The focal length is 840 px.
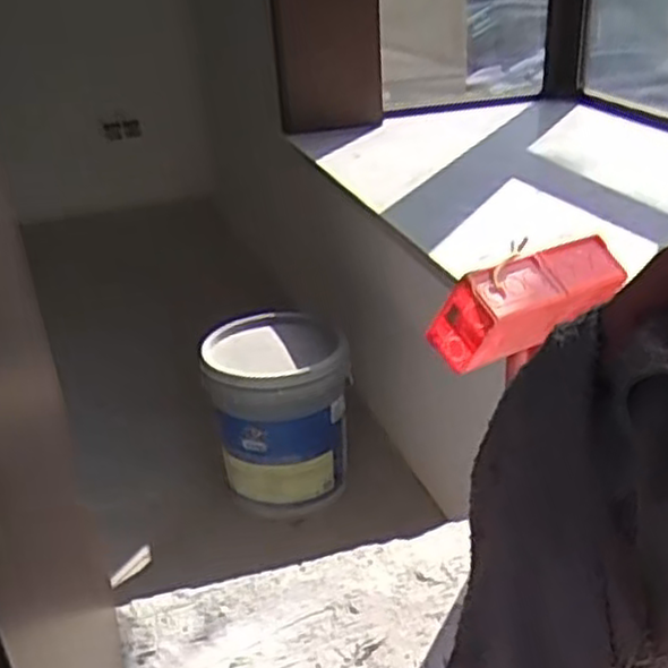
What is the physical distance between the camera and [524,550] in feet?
1.164

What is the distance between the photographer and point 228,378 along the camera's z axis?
159.4cm

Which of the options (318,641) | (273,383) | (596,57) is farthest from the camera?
(596,57)

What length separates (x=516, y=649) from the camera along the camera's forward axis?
14.04 inches

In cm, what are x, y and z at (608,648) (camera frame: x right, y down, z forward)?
(11.4, 13.0, 33.6)

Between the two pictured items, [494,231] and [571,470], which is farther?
[494,231]

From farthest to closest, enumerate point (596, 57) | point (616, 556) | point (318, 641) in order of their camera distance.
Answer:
point (596, 57)
point (318, 641)
point (616, 556)

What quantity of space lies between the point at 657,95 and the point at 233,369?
159.3cm

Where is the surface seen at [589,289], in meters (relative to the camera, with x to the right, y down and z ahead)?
(0.219, -0.038, 0.725)

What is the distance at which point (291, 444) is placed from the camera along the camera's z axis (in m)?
1.703

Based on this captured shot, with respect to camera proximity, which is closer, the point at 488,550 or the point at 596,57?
the point at 488,550

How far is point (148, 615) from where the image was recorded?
777 millimetres

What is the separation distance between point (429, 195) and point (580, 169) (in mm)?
359

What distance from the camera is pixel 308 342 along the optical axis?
173.9 cm

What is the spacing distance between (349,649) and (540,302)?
0.346 m

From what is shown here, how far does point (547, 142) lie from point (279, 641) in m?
1.640

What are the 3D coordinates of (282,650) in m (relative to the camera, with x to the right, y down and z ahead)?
(-0.046, 0.284, 0.731)

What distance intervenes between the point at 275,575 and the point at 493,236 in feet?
3.210

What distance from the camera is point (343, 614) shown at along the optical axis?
0.767 metres

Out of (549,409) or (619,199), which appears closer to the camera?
(549,409)

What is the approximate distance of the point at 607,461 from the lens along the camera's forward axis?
1.090 feet

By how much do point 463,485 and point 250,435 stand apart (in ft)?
4.006

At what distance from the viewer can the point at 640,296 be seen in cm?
35.2
